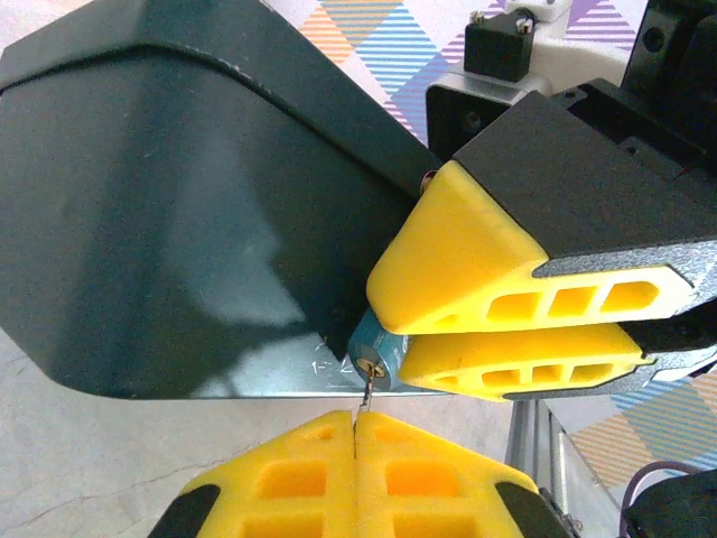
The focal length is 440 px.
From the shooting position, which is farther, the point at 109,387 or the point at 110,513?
the point at 110,513

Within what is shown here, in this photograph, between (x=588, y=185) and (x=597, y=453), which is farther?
(x=597, y=453)

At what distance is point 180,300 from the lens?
7.9 cm

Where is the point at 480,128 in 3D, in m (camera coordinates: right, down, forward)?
(0.048, -0.053, 0.163)

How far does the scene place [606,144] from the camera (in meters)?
0.094

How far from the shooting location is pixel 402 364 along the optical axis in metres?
0.116

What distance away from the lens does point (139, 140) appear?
7.2 centimetres

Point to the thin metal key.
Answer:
[368, 393]

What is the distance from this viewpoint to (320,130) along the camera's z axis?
0.091m

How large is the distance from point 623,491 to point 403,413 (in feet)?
1.545

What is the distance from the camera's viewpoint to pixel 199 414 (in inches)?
7.38

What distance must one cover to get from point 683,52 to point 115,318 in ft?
0.444

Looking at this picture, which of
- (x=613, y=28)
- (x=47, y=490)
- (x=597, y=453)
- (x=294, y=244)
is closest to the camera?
(x=294, y=244)

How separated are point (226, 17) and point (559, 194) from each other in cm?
7.0

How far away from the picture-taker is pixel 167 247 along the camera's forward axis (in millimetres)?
75

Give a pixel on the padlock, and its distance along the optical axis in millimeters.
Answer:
(376,350), 99 millimeters

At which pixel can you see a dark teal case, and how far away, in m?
[191,212], 0.076 m

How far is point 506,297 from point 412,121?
0.573 m

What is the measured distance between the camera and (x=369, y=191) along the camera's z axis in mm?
107

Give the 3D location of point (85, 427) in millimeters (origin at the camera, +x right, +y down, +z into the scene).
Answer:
(-92, 54, 150)
